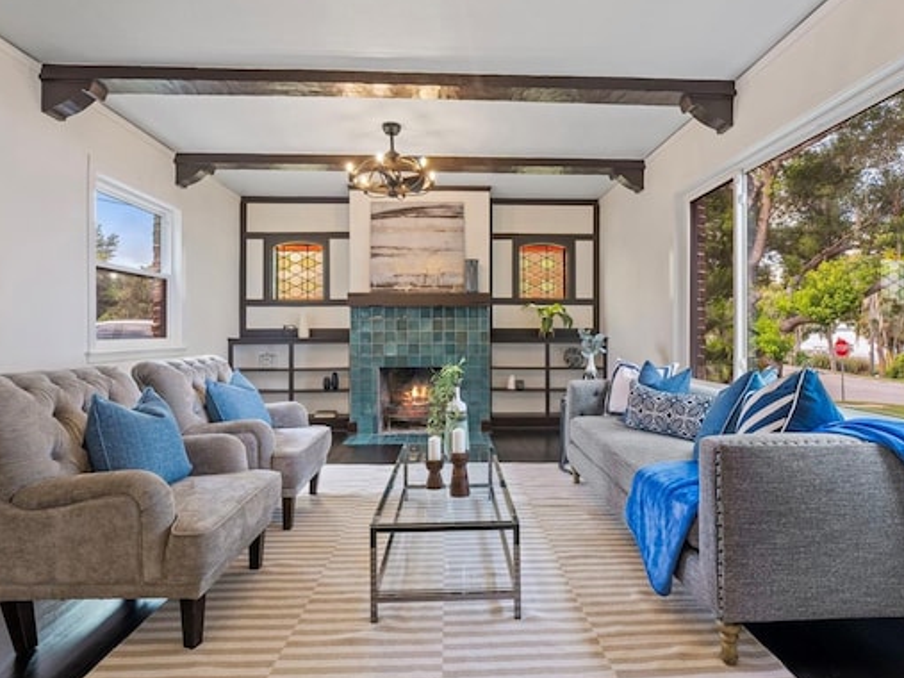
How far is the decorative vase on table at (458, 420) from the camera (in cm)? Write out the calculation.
Opposite edges: (456, 386), (458, 453)
Actual size ~ 37.2 cm
Size in the image = sqrt((458 - 456)**2 + (453 - 386)**2) = 67 px
Focal length ~ 580 px
Distance from the camera = focal length * actual size / size in the image = 580 * 37.2 / 67 = 322.0 cm
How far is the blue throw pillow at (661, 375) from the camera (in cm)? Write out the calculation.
Opposite edges: (638, 373), (690, 382)
Actual size ~ 34.7 cm
Size in the image = sqrt((690 - 638)**2 + (382 - 373)**2) = 53 px
Distance from the camera = focal length * actual size / size in the image = 580 * 34.7 / 53 = 379.7 cm
